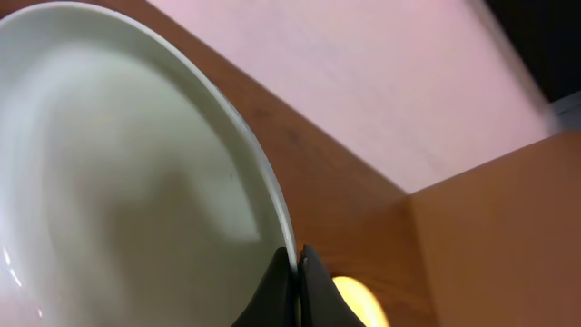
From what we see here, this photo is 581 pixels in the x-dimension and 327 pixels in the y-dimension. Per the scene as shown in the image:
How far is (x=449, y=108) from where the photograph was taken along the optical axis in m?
0.646

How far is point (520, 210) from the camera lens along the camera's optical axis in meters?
0.645

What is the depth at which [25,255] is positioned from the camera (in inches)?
5.28

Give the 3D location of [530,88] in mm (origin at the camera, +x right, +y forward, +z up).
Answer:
(503, 605, 153)

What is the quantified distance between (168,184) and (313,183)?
0.481m

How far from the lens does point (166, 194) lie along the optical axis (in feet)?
0.392

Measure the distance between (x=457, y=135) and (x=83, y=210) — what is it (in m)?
0.764

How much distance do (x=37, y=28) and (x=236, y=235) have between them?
107 millimetres

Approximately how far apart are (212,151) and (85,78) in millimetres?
63

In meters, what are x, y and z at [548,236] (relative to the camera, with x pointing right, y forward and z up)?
(0.523, 0.585, -0.149)

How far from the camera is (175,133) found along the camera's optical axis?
4.49 inches

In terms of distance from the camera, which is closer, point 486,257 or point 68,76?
point 68,76

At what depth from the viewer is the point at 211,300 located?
0.116 metres

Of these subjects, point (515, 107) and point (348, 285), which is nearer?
point (348, 285)

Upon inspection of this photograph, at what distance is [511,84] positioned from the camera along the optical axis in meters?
0.597

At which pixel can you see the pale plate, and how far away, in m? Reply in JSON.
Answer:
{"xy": [118, 182], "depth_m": 0.126}

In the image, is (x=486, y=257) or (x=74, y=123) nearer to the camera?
(x=74, y=123)

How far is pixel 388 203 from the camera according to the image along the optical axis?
77.1 centimetres
